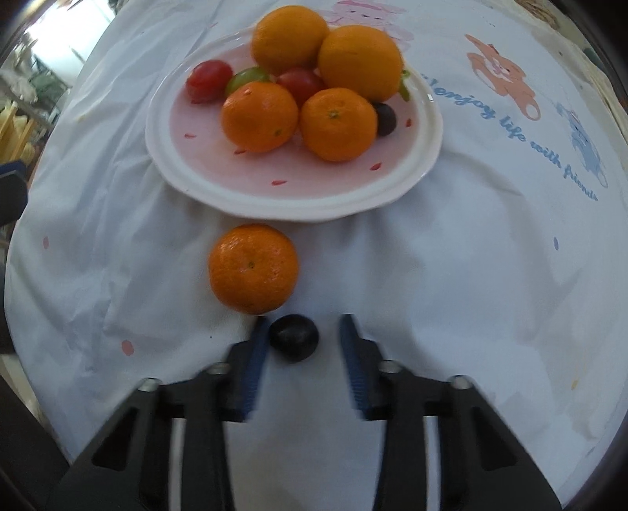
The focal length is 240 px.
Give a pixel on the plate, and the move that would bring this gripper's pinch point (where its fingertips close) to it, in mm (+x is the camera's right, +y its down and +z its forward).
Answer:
(236, 196), offset (-34, -68, -17)

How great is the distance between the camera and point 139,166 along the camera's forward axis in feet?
0.430

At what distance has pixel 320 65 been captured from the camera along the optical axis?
4.49 inches

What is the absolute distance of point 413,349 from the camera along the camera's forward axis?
108mm

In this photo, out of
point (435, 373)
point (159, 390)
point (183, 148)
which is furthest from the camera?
point (183, 148)

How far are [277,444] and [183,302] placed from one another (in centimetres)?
9.3

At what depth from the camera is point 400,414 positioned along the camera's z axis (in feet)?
0.180

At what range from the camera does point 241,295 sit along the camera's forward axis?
10.4 centimetres

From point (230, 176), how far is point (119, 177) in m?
0.091

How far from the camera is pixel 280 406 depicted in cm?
10.8

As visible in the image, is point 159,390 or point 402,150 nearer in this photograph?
point 159,390

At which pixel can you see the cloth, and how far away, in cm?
(451, 275), 11.4 cm

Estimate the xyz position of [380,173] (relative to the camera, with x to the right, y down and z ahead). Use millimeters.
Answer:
(43, -49, 125)

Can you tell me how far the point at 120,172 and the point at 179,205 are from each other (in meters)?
0.066

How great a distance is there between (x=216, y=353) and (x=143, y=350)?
0.050 m

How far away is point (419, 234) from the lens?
0.119m

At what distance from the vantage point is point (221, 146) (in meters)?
0.137

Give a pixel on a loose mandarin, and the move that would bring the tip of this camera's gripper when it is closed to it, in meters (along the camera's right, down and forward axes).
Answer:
(253, 269), offset (-0.023, -0.033, -0.027)

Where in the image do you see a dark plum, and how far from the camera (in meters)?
(293, 338), 0.107 meters

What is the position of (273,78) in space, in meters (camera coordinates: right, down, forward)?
(-0.022, -0.128, 0.133)
